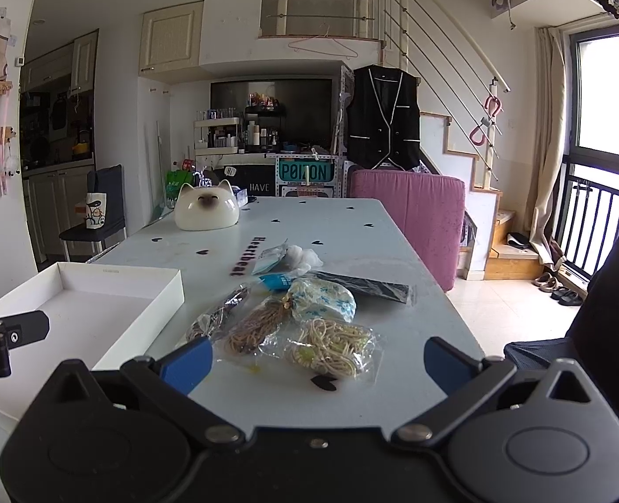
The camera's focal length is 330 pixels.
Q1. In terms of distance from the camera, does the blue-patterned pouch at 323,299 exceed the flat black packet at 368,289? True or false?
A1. false

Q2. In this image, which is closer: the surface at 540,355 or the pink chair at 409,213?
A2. surface at 540,355

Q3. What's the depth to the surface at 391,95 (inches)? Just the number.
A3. 71.2

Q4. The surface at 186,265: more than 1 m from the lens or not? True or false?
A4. false

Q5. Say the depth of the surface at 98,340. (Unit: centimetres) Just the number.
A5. 34.2

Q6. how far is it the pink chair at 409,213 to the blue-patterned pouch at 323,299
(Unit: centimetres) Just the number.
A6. 164.4

